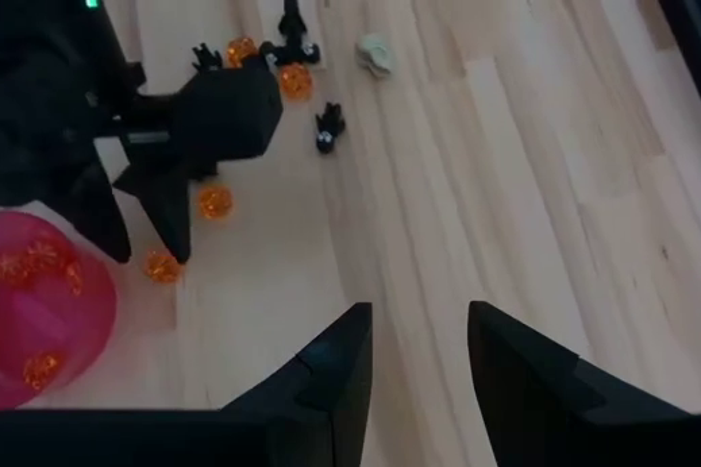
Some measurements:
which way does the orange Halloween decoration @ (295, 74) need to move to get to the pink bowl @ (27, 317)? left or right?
Left.
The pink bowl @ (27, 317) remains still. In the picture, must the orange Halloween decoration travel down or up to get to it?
Down.
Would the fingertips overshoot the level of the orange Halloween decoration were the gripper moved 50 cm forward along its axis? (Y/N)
Y.
